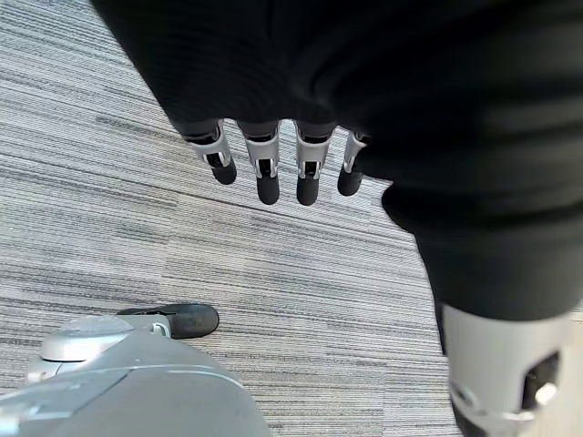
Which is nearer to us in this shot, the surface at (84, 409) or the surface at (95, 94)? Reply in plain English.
Of the surface at (95, 94) and the surface at (84, 409), the one nearer the lens is the surface at (84, 409).
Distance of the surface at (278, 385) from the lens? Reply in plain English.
Measured from the camera, the surface at (278, 385) is 52.8 centimeters away.
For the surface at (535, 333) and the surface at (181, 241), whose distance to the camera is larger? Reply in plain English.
In terms of distance to the camera, between the surface at (535, 333) and the surface at (181, 241) the larger belongs to the surface at (181, 241).
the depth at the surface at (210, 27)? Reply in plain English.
From the lens, the surface at (210, 27) is about 5.6 centimeters away.
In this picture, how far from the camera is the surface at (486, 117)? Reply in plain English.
The surface at (486, 117) appears at a camera distance of 4.4 centimeters.
